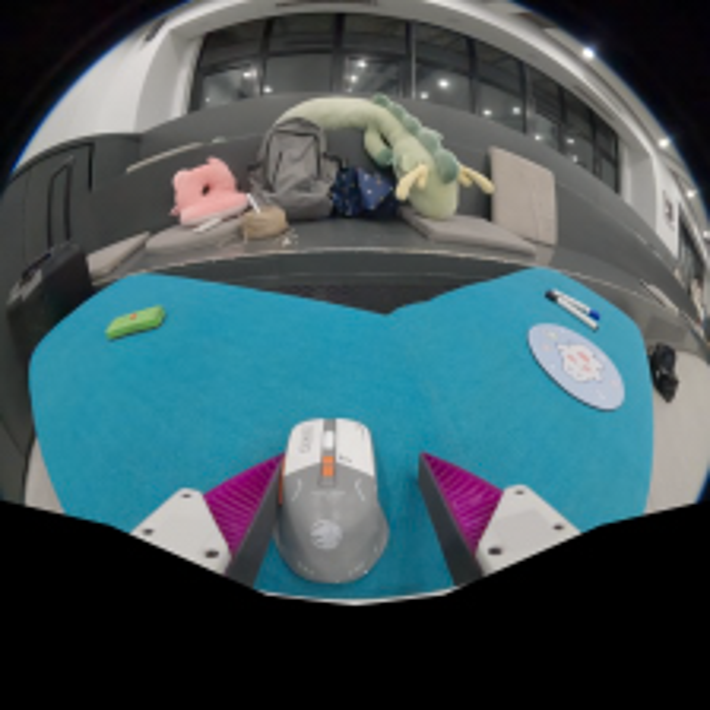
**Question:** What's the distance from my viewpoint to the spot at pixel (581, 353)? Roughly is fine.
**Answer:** Estimated at 33 cm.

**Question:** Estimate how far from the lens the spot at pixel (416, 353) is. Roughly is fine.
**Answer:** Approximately 32 cm.

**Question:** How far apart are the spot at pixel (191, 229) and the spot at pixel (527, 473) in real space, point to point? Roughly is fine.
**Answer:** Around 106 cm.

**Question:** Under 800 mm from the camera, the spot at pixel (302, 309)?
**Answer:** Yes.

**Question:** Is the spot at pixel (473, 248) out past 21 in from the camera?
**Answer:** Yes.

